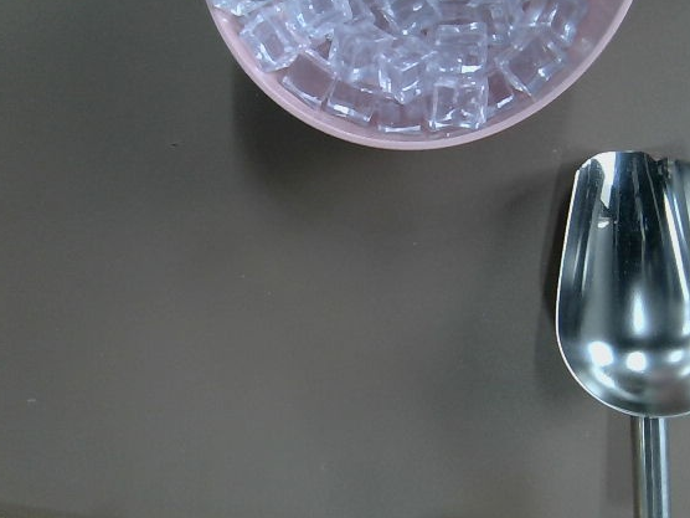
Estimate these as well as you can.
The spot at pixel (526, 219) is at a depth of 34.6 cm.
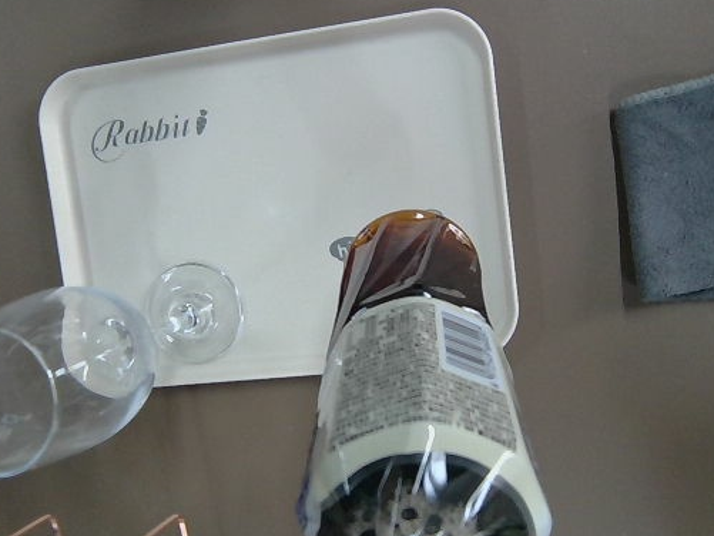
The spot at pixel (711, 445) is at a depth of 41.2 cm.
